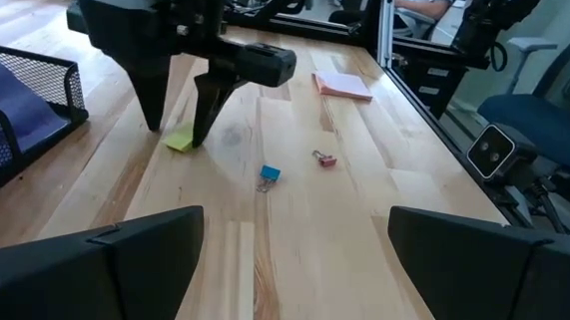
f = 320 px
viewer distance to the spot at pixel (x=338, y=260):
0.227 m.
far object the spot at pixel (x=474, y=96) vs the spot at pixel (x=59, y=4):
The spot at pixel (x=474, y=96).
the spot at pixel (x=156, y=270) camera range:
0.078 m.
the spot at pixel (x=503, y=279) camera depth:
0.069 m.
